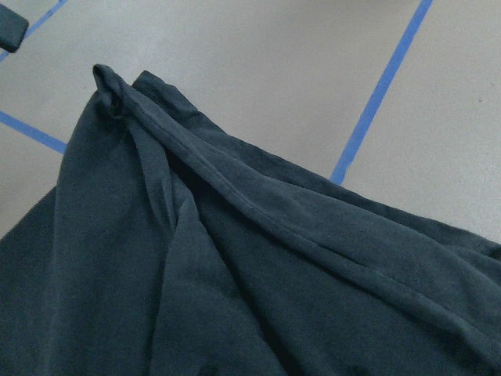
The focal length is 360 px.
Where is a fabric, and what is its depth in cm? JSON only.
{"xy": [183, 251], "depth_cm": 22.7}
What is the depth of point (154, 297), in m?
0.226
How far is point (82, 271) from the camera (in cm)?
23.5
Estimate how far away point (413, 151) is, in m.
0.272
